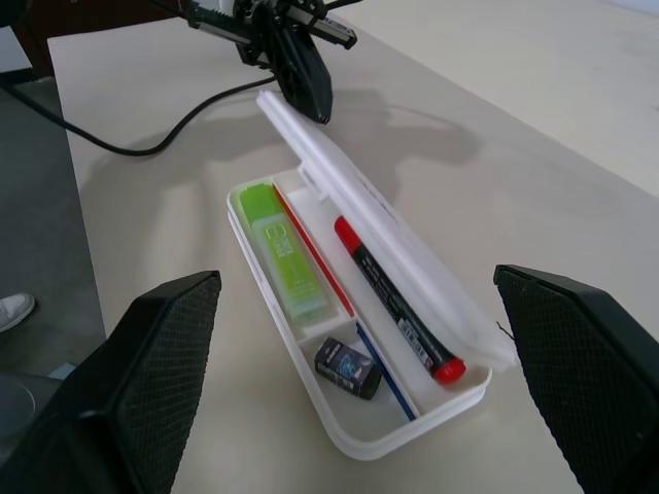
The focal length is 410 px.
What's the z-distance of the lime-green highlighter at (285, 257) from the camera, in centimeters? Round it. 25 cm.
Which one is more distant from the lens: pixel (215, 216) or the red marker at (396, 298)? Pixel (215, 216).
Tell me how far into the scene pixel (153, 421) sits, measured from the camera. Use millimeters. 63 mm.
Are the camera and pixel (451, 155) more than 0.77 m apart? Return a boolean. False
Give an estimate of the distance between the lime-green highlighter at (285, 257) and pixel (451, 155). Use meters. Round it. 0.20 m.
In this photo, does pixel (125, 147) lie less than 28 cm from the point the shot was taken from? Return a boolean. False
